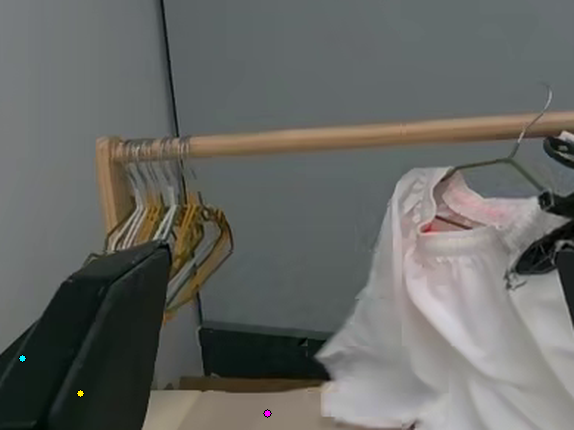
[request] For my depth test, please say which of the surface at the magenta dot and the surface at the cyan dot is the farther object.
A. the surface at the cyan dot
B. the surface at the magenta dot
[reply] B. the surface at the magenta dot
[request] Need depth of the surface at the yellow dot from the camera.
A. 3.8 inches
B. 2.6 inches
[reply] B. 2.6 inches
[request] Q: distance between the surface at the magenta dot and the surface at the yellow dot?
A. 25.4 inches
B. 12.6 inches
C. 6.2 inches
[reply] A. 25.4 inches
